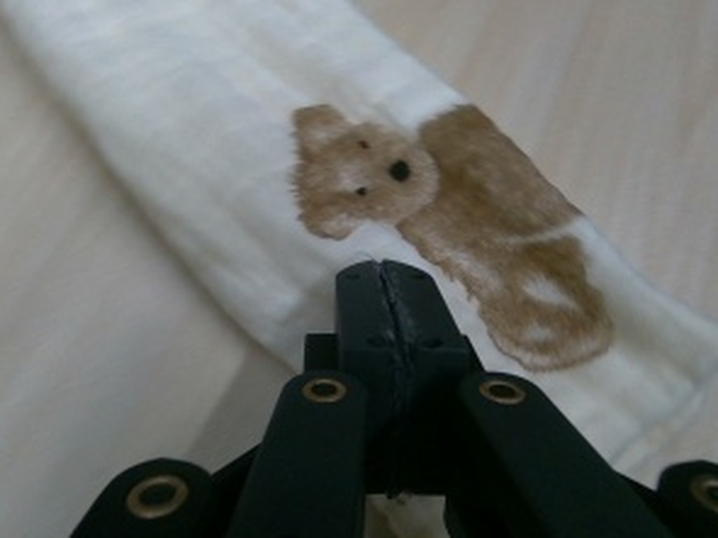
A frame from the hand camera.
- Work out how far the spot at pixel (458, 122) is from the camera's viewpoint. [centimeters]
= 12.1
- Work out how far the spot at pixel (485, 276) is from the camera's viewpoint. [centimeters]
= 10.7
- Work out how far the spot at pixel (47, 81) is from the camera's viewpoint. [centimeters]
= 12.8
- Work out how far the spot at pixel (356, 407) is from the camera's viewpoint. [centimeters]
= 6.8
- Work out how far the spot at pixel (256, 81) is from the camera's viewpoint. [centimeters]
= 12.1
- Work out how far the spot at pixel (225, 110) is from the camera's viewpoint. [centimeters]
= 11.5
